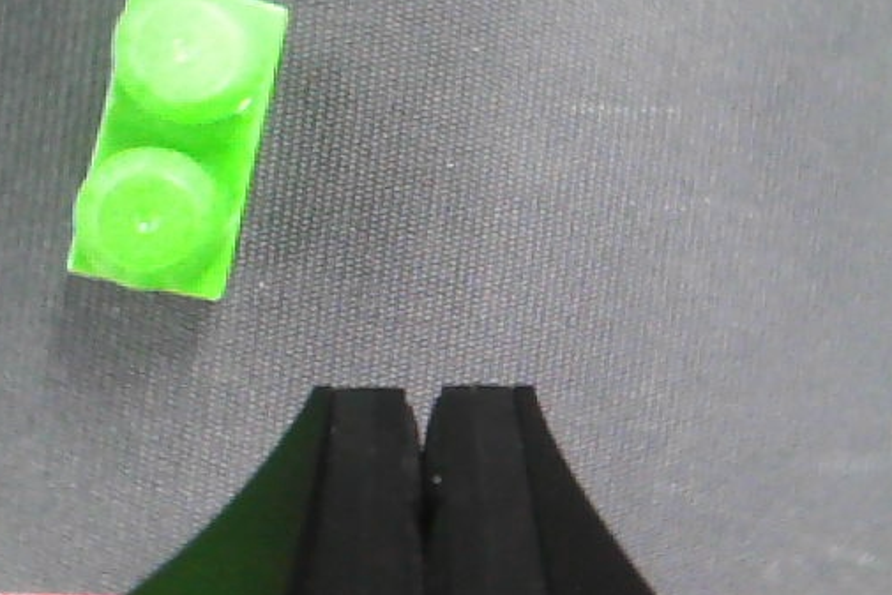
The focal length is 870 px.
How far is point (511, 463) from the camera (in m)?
0.091
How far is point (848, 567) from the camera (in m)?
0.250
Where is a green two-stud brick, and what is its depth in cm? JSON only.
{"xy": [181, 158], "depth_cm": 17.3}
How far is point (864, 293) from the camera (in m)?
0.247
